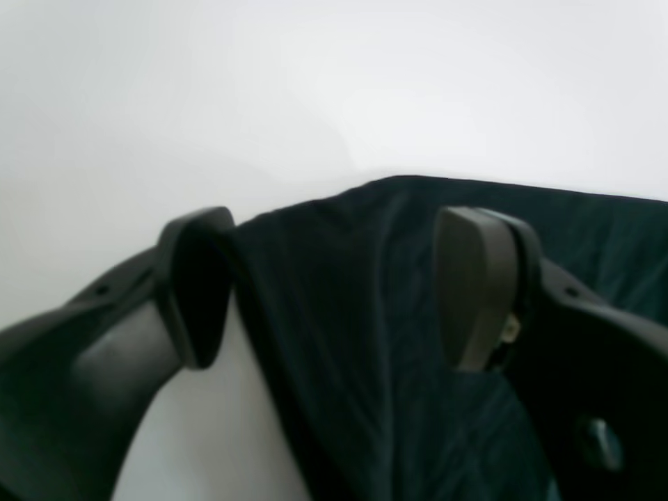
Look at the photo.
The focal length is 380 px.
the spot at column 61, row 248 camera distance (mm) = 101
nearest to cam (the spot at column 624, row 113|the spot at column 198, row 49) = spot at column 198, row 49
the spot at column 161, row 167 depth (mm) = 110
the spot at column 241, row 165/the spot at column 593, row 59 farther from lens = spot at column 593, row 59
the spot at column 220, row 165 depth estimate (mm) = 116
